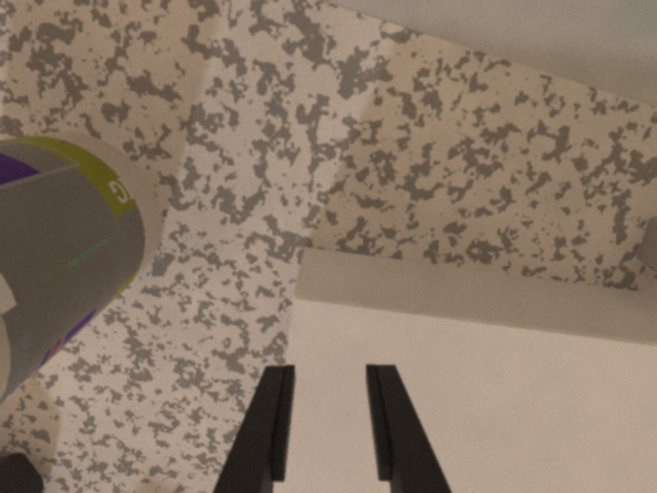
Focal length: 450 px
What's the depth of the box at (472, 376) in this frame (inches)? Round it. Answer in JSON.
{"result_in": 5}
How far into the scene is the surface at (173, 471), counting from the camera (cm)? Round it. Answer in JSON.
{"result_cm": 21}
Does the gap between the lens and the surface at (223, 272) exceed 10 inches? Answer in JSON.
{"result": false}
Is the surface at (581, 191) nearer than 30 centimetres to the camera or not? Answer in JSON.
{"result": true}
